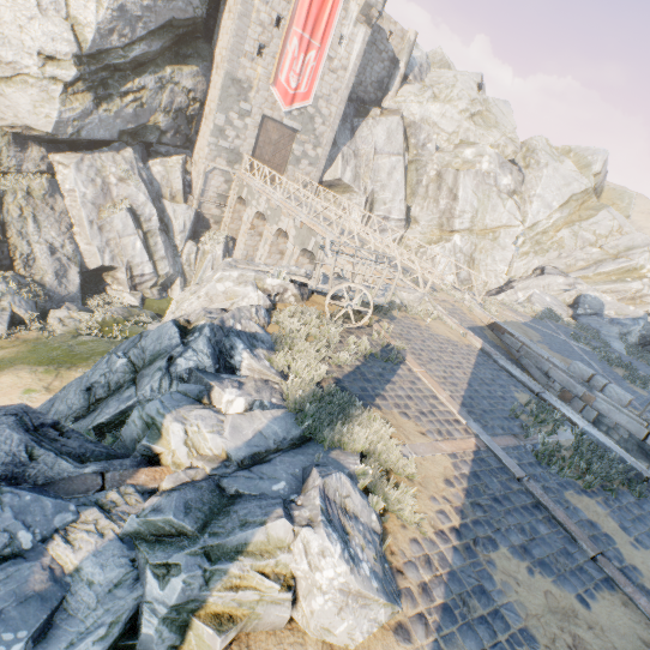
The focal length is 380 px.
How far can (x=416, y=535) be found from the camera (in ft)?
15.7

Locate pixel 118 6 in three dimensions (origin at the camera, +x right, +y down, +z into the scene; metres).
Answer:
(-10.01, -15.50, 19.22)

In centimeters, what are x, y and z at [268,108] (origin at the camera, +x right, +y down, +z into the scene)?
(-374, -1444, 2578)

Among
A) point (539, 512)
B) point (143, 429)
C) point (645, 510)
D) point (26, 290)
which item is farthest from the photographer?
point (26, 290)

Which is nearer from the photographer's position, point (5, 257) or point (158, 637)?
point (158, 637)

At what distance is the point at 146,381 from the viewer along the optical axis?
5974 millimetres

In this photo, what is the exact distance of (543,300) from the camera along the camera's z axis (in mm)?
23586

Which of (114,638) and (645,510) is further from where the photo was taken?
(645,510)

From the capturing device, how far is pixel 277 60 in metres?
24.2

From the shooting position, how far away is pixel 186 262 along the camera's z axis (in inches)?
1026

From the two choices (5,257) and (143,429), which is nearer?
(143,429)

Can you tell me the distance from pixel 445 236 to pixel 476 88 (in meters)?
16.1

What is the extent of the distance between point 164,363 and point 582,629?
21.4 feet

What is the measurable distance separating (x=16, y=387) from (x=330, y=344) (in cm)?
1250

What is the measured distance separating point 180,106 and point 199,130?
197 cm

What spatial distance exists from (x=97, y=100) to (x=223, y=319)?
20.8 metres

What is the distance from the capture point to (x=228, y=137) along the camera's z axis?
25446 mm

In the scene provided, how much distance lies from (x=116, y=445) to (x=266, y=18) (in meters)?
26.8

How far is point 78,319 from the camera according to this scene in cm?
1895

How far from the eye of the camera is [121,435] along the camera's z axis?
4.93 m

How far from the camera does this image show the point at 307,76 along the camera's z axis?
84.7 ft

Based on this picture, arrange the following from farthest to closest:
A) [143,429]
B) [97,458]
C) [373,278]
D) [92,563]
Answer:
[373,278], [143,429], [97,458], [92,563]

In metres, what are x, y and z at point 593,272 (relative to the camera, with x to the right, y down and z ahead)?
(19.72, -3.84, 27.02)
